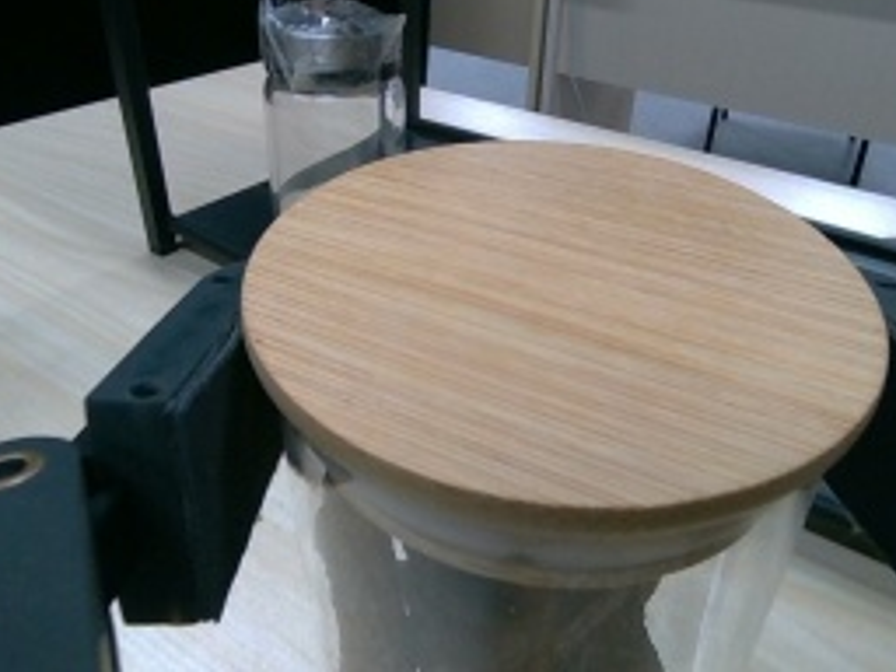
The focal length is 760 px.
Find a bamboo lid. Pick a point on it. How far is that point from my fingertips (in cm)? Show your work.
Where the fingertips would meet: at (531, 311), depth ≈ 11.2 cm
Bamboo lid: at (565, 323), depth ≈ 6.4 cm
Forward = object depth - fingertip depth = 6.4 - 11.2 = -4.8 cm
Right of the fingertips ≈ -0.1 cm
Down from the fingertips ≈ -0.3 cm
Distance = √(forward² + right² + down²) = √((-4.8)² + (-0.1)² + (-0.3)²) = 4.8 cm
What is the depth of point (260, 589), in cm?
21.0
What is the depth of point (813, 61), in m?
1.52
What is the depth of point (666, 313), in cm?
6.5
